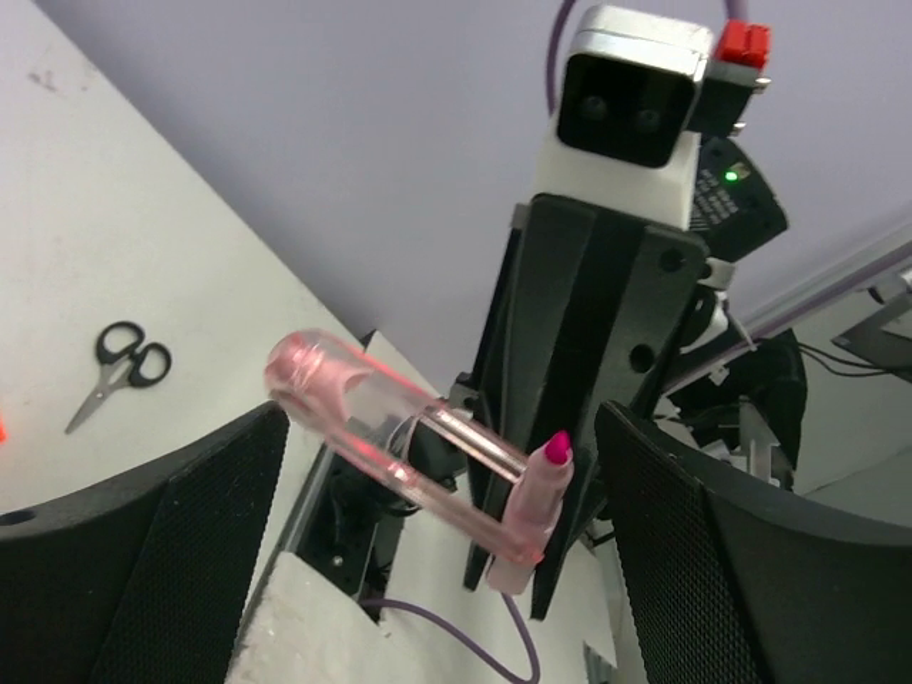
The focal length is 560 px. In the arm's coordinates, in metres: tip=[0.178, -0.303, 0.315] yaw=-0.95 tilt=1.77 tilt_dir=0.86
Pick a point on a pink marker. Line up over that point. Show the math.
Pink marker: pixel (536, 498)
Where the gripper would land: (434, 438)
Error right in the picture ≈ 0.020 m
Error up in the picture ≈ -0.017 m
Picture right, in the arm's axes = (cos(yaw), sin(yaw)) = (cos(-0.95), sin(-0.95)) = (0.582, -0.813)
Picture up, in the arm's axes = (-sin(yaw), cos(yaw)) = (0.813, 0.582)
Move = error right * picture right + error up * picture up = 0.020 * (0.582, -0.813) + (-0.017) * (0.813, 0.582) = (-0.002, -0.026) m
New position = tip + move = (0.178, -0.303) + (-0.002, -0.026) = (0.176, -0.329) m
Distance to move = sqrt((-0.002)^2 + (-0.026)^2) = 0.026 m
Lined up before moving (within 0.02 m)? 0.026 >= 0.02, so no
